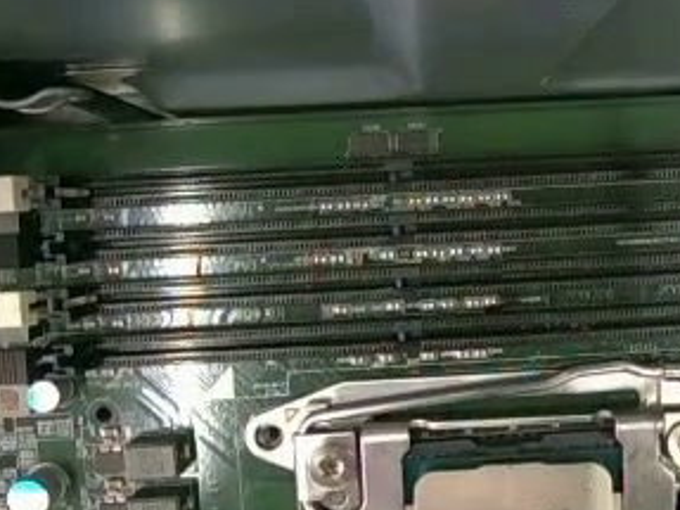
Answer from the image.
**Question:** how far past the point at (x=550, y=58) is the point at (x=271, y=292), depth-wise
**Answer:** 49 mm

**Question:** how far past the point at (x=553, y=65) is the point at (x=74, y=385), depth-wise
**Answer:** 46 mm

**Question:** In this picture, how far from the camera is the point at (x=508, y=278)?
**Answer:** 185 mm

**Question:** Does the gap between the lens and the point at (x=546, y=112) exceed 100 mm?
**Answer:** yep

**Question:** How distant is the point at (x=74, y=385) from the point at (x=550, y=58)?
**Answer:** 115 mm

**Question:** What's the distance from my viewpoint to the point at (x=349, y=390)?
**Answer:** 189 mm

